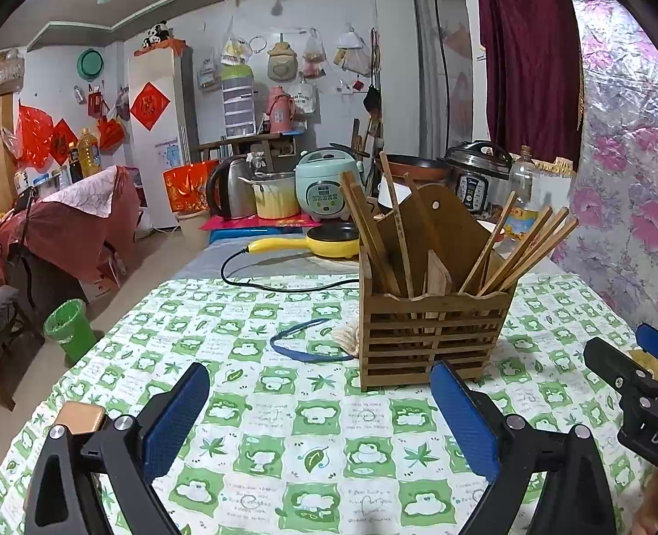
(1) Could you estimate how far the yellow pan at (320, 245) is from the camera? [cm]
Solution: 60.8
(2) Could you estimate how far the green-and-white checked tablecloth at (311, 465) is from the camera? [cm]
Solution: 18.7
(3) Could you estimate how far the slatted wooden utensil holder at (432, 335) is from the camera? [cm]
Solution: 23.6
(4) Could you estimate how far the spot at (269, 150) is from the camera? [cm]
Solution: 182.0
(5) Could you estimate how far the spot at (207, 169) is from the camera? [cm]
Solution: 165.6
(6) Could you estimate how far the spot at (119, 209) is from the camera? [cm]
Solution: 137.1
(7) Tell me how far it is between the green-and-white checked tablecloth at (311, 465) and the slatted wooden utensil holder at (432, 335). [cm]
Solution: 15.8
